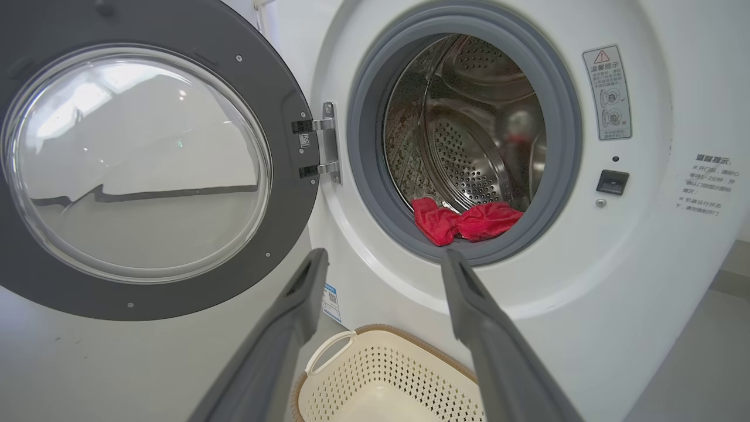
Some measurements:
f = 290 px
Prompt: Next: overall length of the warning sticker seen at (606, 94). (Unit: metres) Digits only.
Response: 0.079

Prompt: Please compare the warning sticker seen at (606, 94) and the metal hinge seen at (328, 143) and say which is nearer to the camera.
Response: warning sticker

